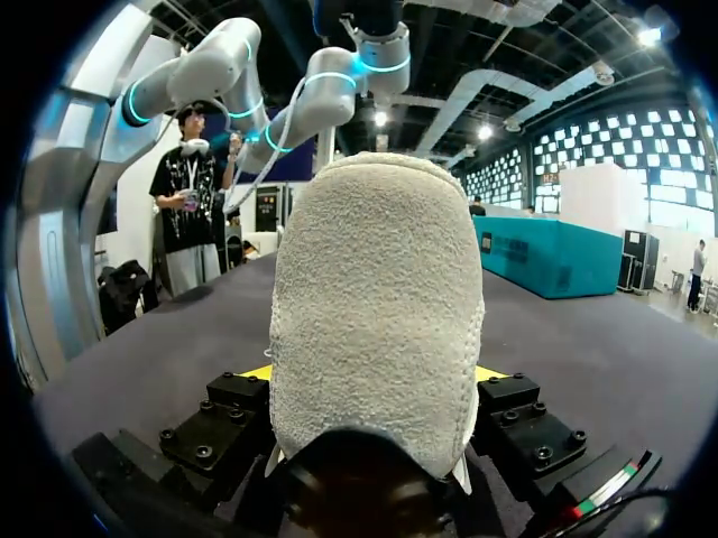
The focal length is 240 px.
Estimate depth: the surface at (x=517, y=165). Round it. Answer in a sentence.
The distance from the camera to the surface at (x=517, y=165) is 539 centimetres.
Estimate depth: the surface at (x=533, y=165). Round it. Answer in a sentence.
The distance from the camera to the surface at (x=533, y=165) is 501 centimetres.
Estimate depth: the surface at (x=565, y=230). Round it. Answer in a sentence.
The distance from the camera to the surface at (x=565, y=230) is 31 centimetres.
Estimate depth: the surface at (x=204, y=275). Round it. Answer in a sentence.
The distance from the camera to the surface at (x=204, y=275) is 118 centimetres.
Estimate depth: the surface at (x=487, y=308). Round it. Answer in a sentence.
The distance from the camera to the surface at (x=487, y=308) is 30 centimetres.
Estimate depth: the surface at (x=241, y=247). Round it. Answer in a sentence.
The distance from the camera to the surface at (x=241, y=247) is 332 centimetres.
